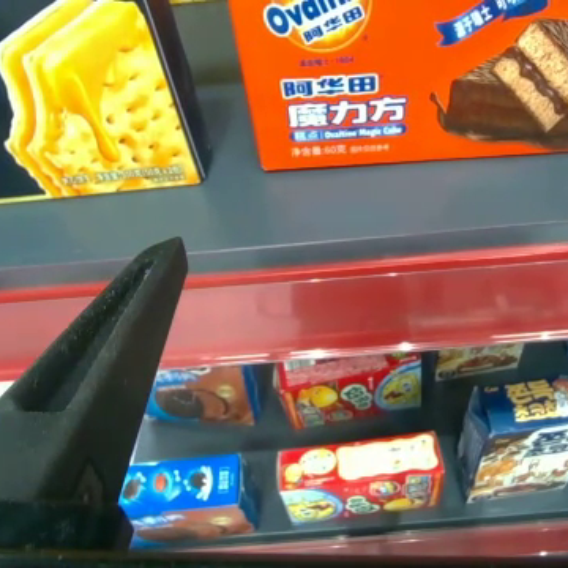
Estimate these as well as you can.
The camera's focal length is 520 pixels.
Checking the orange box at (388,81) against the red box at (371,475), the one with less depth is the orange box.
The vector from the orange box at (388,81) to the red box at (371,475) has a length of 33.7 cm.
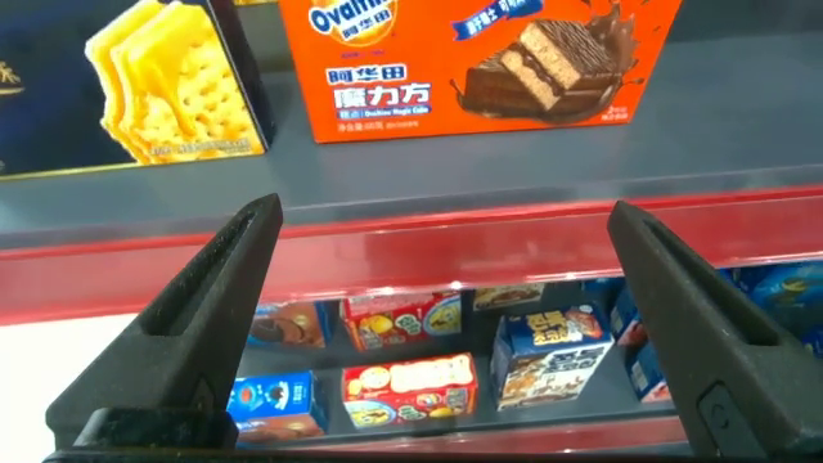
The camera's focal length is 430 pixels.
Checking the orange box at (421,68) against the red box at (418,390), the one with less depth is the orange box.
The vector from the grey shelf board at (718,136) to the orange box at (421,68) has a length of 15.8 cm.
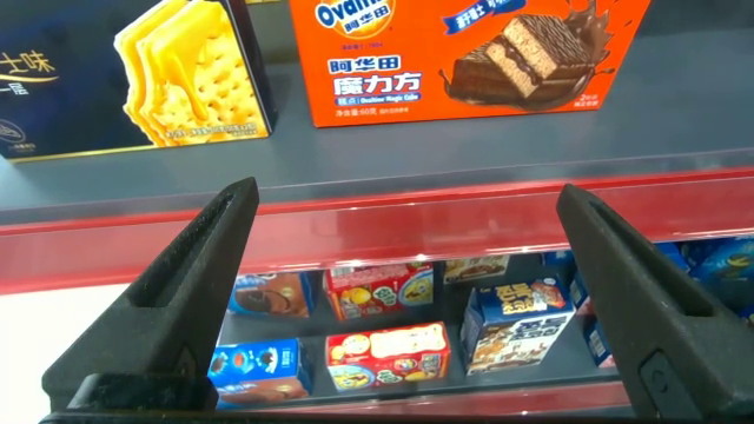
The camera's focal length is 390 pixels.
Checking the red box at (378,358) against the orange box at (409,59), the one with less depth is the orange box.
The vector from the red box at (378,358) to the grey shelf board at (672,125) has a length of 34.6 cm.
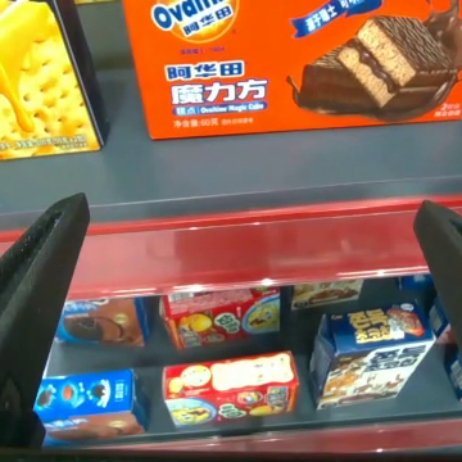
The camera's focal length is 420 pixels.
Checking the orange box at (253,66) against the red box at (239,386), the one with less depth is the orange box.
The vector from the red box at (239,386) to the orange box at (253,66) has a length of 33.8 cm.
